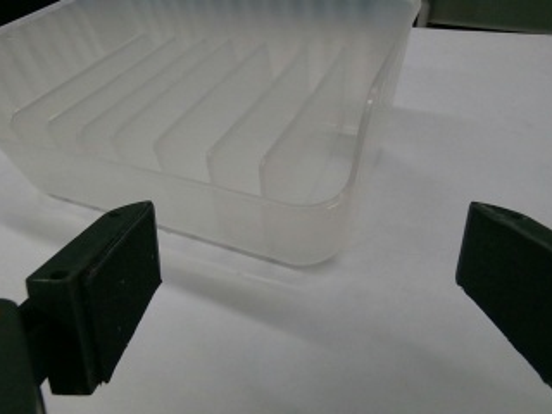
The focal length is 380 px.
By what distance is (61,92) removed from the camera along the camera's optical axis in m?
0.227

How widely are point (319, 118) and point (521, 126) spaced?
0.157m

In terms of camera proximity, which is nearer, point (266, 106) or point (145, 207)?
point (145, 207)

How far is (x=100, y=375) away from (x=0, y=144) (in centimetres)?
20.2

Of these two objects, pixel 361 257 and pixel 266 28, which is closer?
pixel 361 257

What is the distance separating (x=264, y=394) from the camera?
0.496 ft

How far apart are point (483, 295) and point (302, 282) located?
106mm

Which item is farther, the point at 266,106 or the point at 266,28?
the point at 266,28

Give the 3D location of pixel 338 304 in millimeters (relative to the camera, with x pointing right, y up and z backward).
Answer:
(30, -46, -177)

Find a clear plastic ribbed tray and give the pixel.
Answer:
(195, 183)

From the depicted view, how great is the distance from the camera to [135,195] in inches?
7.68

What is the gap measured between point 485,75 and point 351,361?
282 mm

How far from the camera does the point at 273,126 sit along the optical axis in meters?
0.211

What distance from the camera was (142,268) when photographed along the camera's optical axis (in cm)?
8.6

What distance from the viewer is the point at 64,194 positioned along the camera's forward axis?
23.2cm

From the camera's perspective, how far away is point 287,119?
0.741ft

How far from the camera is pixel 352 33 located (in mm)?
227

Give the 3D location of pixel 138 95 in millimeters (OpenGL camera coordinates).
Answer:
(-79, 64, -214)
